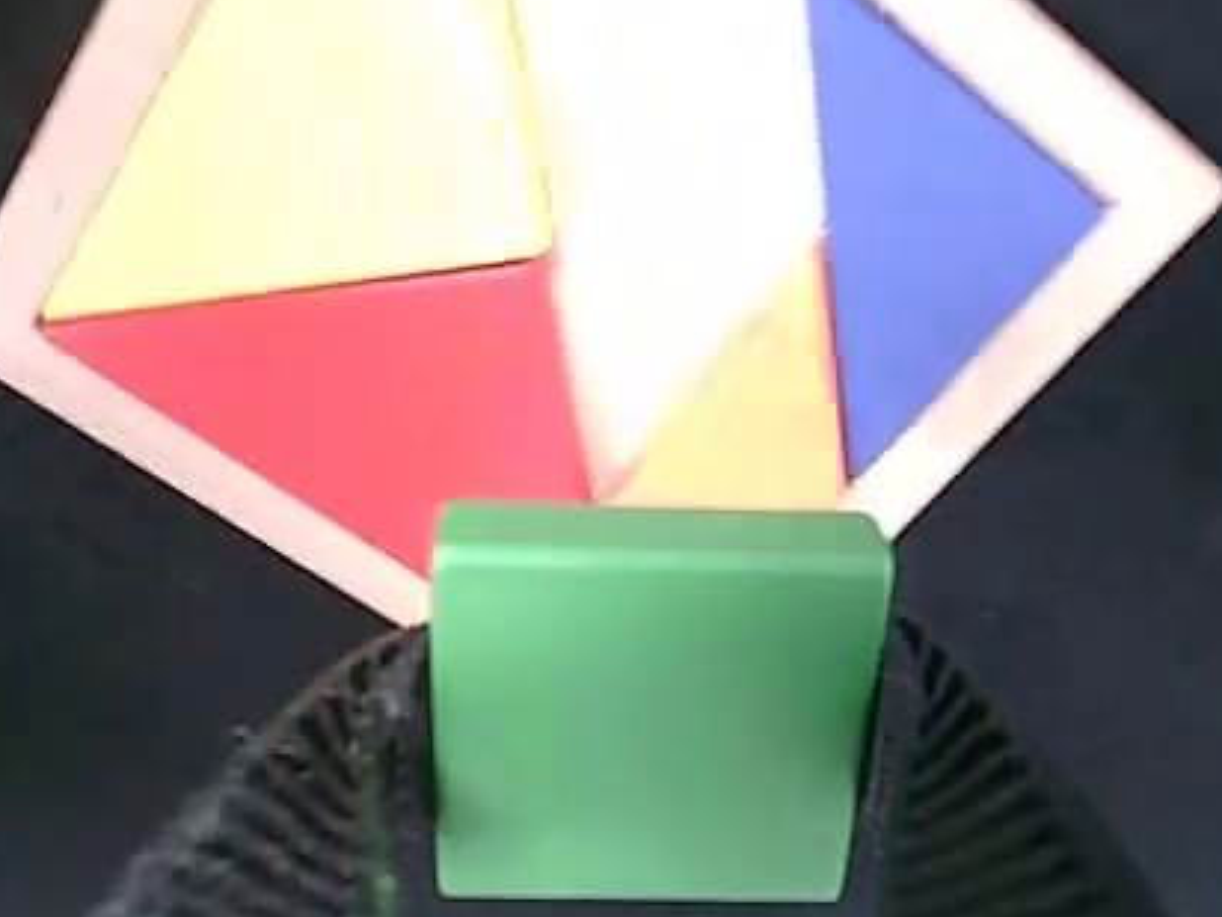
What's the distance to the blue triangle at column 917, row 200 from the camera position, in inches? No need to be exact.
I'd say 7 inches.
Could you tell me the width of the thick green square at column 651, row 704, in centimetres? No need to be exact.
4 centimetres wide.
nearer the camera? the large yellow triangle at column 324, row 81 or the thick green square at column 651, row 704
The thick green square sits closer.
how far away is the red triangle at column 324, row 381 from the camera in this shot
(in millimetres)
Roughly 184 millimetres from the viewpoint.
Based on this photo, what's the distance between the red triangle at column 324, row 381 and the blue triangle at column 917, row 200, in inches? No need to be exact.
About 3 inches apart.
